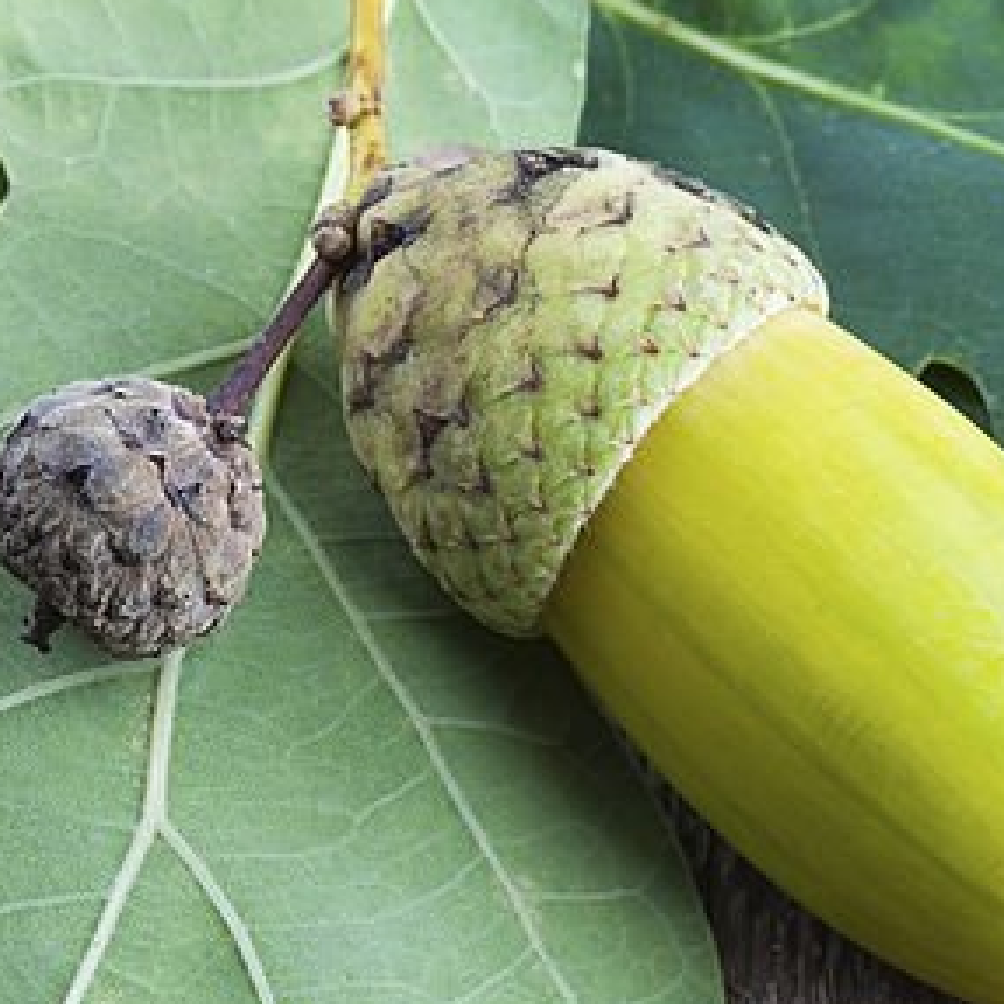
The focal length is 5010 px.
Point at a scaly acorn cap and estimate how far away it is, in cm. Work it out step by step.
Location: (533, 348)
Edge pixels: (397, 522), (669, 180)
Span in the image = sqrt((669 - 397)**2 + (522 - 180)**2) = 437 px
True span ~ 1.3 cm
Depth = focal length * true span / span in the image = 5010 * 1.3 / 437 = 14.9 cm
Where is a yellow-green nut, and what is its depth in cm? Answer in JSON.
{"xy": [788, 575], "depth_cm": 15.0}
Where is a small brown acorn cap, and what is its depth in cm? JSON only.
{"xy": [124, 512], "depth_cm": 15.0}
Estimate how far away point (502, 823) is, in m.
0.159
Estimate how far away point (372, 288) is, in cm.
15.5
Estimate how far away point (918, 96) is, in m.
0.178
